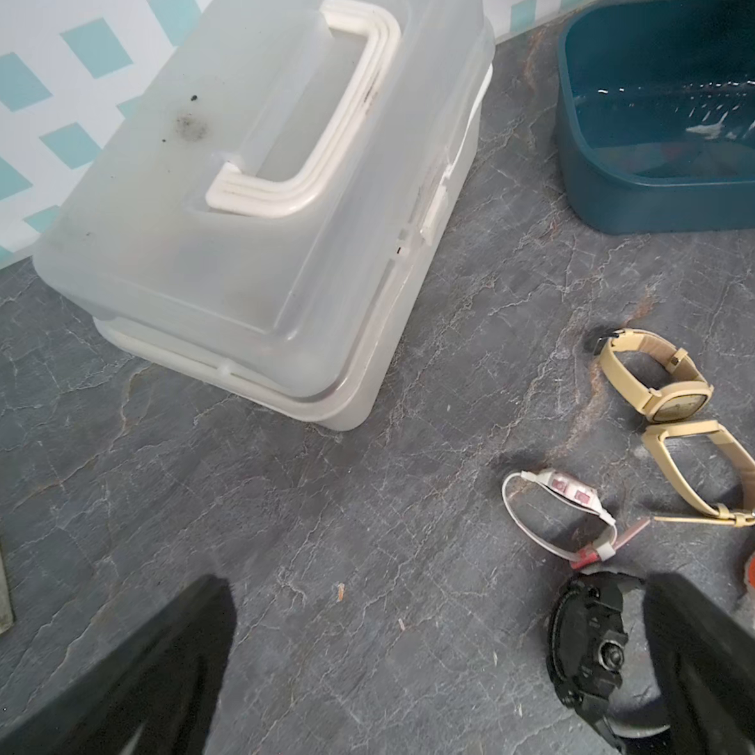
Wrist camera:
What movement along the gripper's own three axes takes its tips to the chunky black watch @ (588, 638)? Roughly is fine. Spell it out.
right by seven centimetres, down by ten centimetres, forward by six centimetres
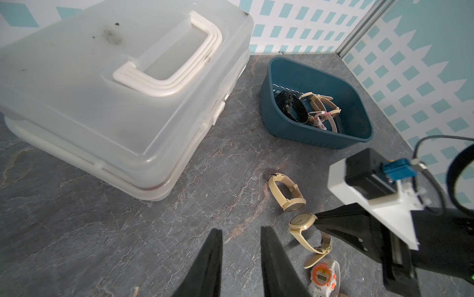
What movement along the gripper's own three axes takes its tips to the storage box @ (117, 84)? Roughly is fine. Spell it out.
left by ten centimetres, up by seven centimetres, forward by eight centimetres
